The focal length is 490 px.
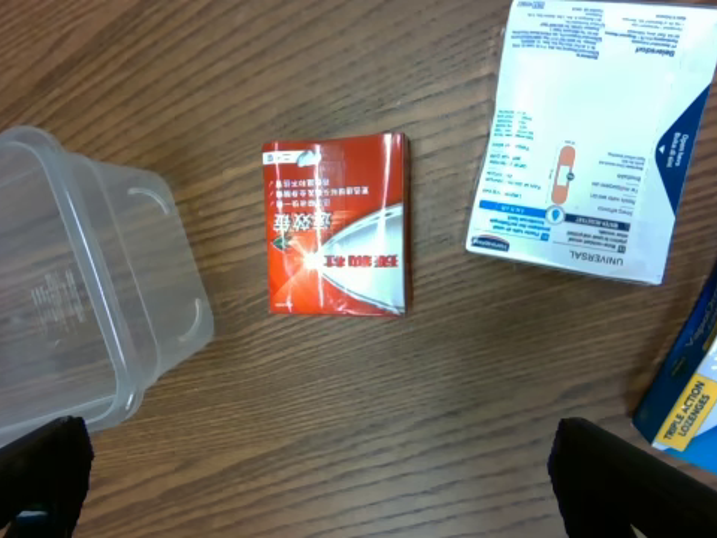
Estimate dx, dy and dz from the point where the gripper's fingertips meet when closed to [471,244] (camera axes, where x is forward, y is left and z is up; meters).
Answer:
(0.122, -0.058, 0.045)

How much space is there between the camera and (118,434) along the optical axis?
314 millimetres

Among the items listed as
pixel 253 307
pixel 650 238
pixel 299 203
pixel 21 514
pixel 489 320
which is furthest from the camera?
pixel 253 307

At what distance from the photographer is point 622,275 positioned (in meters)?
0.21

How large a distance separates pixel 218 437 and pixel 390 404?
4.43 inches

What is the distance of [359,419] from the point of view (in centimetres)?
27.9

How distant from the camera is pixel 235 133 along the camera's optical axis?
273mm

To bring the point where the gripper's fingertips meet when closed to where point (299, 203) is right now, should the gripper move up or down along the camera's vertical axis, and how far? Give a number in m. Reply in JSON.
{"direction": "up", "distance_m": 0.067}

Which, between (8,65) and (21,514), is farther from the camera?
(8,65)

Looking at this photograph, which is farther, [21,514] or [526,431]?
[526,431]

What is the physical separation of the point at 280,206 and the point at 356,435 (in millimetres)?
139

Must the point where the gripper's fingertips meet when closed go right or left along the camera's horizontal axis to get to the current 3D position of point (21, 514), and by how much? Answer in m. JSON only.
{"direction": "left", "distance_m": 0.045}

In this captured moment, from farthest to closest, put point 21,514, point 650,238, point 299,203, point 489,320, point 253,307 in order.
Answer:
1. point 253,307
2. point 489,320
3. point 299,203
4. point 650,238
5. point 21,514

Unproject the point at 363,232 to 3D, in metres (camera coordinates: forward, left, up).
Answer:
(0.235, -0.002, 0.018)

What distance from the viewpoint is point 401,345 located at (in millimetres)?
269

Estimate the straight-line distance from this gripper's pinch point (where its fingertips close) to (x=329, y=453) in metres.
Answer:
0.20

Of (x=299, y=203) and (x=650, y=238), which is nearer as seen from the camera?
(x=650, y=238)

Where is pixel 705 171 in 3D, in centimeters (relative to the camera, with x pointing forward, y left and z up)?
(23.3, -15.6, 4.4)

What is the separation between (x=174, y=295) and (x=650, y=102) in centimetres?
23.8

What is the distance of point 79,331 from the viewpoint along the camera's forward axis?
0.31m

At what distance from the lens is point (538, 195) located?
0.21 m

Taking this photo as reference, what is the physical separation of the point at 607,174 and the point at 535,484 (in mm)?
164

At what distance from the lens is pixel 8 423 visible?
0.33 meters

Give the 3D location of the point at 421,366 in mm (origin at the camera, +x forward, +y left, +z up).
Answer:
(269, -34, -53)

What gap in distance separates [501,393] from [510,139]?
131mm

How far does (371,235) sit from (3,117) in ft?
0.88

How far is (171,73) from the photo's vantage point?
27.6 cm
